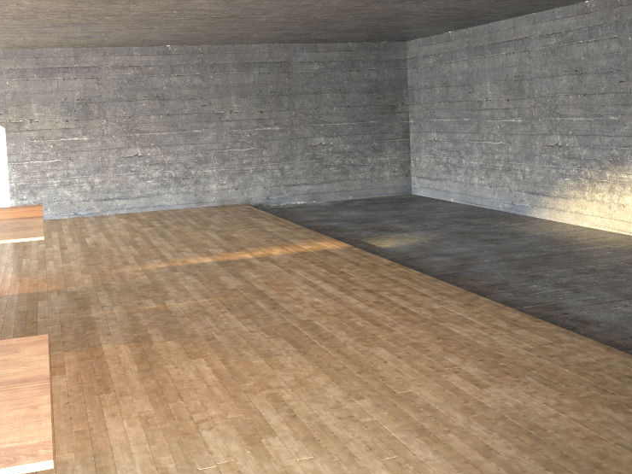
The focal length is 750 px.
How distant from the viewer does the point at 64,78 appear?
35.3 feet

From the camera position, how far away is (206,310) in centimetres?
557

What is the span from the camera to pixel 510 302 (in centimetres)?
580

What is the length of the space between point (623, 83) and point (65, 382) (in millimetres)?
6612

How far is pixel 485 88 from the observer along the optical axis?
10573 millimetres

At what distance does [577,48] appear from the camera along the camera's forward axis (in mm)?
8730

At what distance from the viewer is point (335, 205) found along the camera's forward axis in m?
11.9

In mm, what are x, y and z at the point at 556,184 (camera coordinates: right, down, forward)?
(2951, -662, 9409)

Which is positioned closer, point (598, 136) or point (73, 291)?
point (73, 291)

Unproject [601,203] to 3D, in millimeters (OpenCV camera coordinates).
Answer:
(3228, -389, 8710)

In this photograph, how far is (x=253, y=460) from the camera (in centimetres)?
320

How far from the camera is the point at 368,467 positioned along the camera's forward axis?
3.11 m

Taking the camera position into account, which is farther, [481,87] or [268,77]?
[268,77]

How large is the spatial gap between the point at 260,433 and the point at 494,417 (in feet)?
3.48

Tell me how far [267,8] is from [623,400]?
542 cm

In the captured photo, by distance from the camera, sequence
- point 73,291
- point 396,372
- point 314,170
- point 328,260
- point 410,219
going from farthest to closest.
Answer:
point 314,170 > point 410,219 > point 328,260 > point 73,291 > point 396,372

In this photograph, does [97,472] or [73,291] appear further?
[73,291]

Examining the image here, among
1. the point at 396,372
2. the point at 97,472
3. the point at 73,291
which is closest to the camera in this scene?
the point at 97,472

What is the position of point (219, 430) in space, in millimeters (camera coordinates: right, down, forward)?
(-440, 869, 3494)

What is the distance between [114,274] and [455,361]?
3.74 metres

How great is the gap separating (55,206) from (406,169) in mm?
5773

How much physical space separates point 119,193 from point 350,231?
13.0 ft

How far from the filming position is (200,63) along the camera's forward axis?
450 inches
